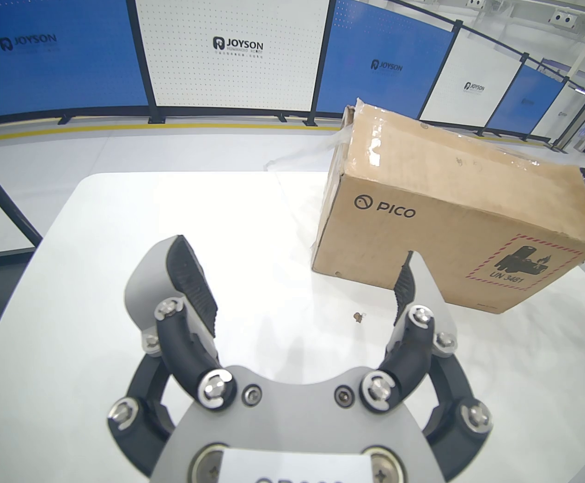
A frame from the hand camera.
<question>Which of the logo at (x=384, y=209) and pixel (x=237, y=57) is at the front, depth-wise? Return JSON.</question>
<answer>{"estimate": "logo at (x=384, y=209)"}</answer>
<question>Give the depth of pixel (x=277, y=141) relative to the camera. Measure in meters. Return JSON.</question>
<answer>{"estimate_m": 1.97}</answer>
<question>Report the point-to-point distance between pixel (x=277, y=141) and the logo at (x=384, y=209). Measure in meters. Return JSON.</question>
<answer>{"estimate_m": 1.96}</answer>
